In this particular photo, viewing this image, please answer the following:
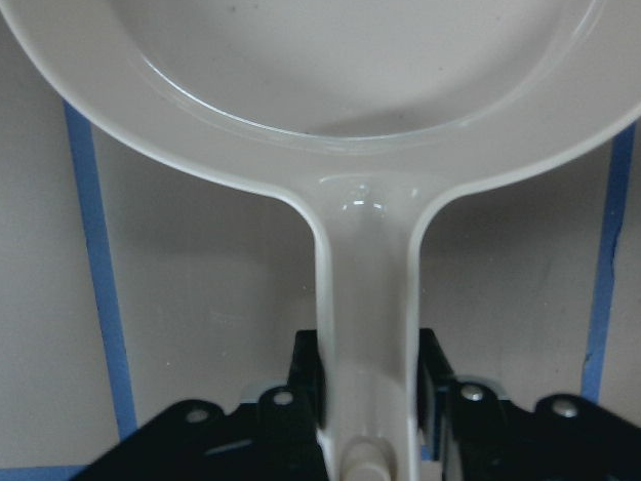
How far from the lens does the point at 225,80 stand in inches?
7.48

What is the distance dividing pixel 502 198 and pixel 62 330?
213 mm

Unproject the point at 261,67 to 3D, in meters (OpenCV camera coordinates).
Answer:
(-0.024, -0.069, 0.191)

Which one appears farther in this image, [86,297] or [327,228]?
[86,297]

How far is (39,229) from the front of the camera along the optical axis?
21.3cm

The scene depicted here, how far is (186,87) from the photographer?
18.9 cm

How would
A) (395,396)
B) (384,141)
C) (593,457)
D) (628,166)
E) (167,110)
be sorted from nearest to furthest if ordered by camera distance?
(593,457) → (395,396) → (167,110) → (384,141) → (628,166)

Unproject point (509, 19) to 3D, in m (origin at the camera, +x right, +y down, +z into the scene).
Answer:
(0.074, -0.086, 0.185)

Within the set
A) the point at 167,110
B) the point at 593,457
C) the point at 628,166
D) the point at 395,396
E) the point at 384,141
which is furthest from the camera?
the point at 628,166

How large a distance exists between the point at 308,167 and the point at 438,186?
0.04 m

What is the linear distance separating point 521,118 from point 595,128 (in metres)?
0.04

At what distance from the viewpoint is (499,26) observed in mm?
186

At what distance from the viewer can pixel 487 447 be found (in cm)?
8.5

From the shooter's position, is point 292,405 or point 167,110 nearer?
point 292,405

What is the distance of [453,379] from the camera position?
120 mm

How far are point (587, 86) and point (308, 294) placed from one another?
14.0cm

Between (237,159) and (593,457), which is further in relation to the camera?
(237,159)

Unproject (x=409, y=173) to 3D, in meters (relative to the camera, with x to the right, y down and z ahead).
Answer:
(0.028, -0.021, 0.148)

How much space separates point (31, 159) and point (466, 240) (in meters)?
0.19

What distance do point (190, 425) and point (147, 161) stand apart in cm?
13.6

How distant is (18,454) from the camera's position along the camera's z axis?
244mm

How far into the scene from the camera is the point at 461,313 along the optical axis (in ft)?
0.76

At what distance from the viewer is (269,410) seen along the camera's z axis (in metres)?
0.11
